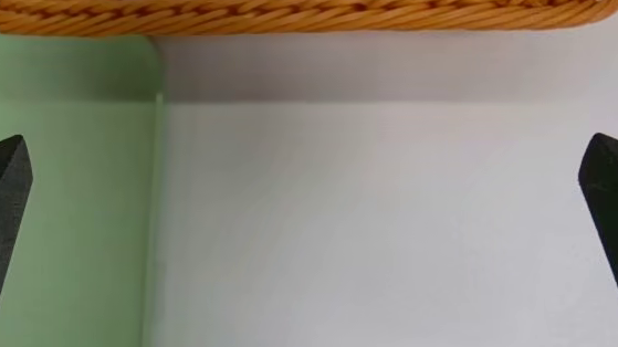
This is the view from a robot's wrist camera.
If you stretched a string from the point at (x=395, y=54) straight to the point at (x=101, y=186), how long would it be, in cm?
About 17.0 centimeters apart.
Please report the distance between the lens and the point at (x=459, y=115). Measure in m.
Approximately 0.377 meters.
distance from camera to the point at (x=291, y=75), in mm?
Close to 384 millimeters.
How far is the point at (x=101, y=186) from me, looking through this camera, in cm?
That's 37.3 centimeters.
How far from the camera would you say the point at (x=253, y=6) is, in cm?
About 29.4 centimeters.
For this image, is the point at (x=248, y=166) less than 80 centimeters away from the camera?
Yes
